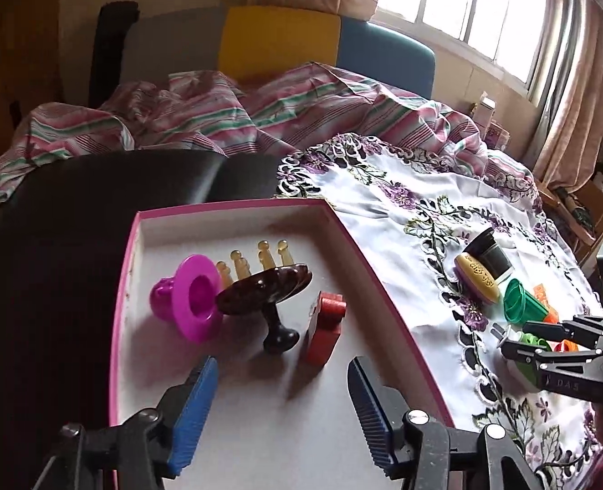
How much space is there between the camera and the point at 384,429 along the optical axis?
0.066 meters

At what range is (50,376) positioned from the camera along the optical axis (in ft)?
0.415

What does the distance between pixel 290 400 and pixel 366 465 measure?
6.5 centimetres

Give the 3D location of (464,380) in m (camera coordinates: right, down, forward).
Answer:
(0.144, 0.109, 0.191)

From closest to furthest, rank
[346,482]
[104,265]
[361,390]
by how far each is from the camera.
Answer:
1. [361,390]
2. [346,482]
3. [104,265]

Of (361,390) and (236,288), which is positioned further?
(236,288)

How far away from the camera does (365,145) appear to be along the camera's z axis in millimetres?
489

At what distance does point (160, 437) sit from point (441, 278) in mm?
304

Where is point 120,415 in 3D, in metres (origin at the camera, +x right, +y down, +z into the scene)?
(-0.098, 0.090, 0.107)

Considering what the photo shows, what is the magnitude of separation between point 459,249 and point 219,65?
86.0 centimetres

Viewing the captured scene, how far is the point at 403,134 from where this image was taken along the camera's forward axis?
0.554 meters

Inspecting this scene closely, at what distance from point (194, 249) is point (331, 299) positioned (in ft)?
0.464

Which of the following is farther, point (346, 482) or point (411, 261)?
point (411, 261)

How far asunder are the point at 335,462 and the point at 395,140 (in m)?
0.596

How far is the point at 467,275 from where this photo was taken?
28.2 cm

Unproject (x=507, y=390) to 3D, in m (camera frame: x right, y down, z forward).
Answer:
(0.203, 0.127, 0.188)

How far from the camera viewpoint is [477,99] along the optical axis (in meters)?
1.093

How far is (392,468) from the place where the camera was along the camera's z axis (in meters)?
0.055

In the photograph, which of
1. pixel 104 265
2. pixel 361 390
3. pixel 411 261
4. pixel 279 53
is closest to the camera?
pixel 361 390

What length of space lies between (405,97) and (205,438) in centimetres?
98.6

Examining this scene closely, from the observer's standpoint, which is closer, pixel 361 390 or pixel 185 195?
pixel 361 390

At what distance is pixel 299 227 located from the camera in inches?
11.22

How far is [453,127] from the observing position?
0.631m
